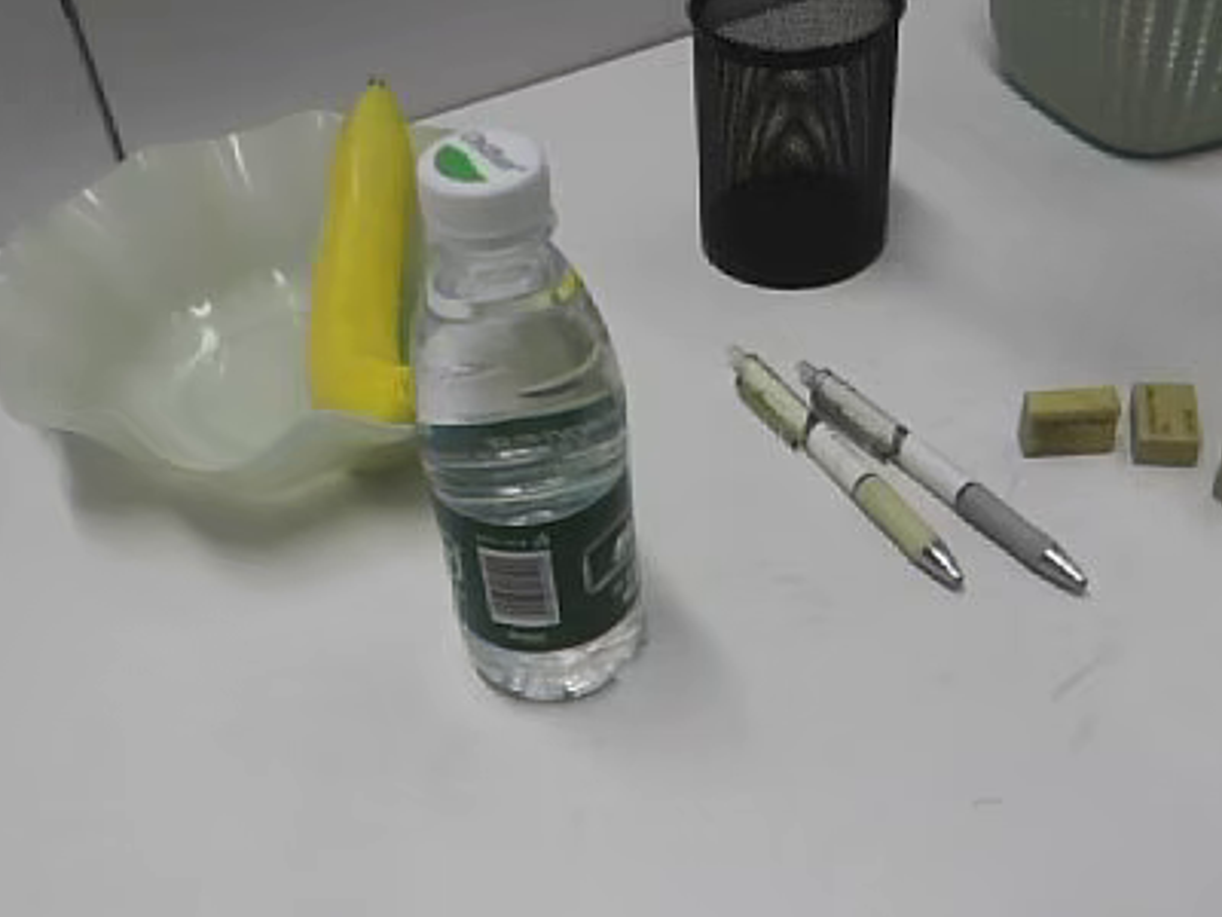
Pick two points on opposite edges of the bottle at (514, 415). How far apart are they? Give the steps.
Physical span ≈ 5.5 cm
Edge pixels: (420, 423), (624, 406)
Span in pixels = √((624 - 420)² + (423 - 406)²) = 205 px
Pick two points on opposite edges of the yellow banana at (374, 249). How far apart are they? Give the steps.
Physical span ≈ 3.2 cm
Edge pixels: (320, 249), (405, 250)
Span in pixels = √((405 - 320)² + (250 - 249)²) = 85 px
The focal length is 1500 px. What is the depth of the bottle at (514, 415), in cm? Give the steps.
Depth = focal length × physical span / span in pixels = 1500 × 5.5 / 205 = 40.2 cm
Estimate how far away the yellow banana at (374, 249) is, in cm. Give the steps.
Depth = focal length × physical span / span in pixels = 1500 × 3.2 / 85 = 56.5 cm
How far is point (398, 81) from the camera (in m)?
0.719
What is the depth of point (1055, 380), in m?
0.563
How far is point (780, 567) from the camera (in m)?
0.505
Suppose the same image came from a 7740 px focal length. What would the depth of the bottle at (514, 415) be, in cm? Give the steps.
Depth = focal length × physical span / span in pixels = 7740 × 5.5 / 205 = 207.7 cm
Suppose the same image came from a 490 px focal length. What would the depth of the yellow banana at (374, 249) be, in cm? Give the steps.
Depth = focal length × physical span / span in pixels = 490 × 3.2 / 85 = 18.4 cm
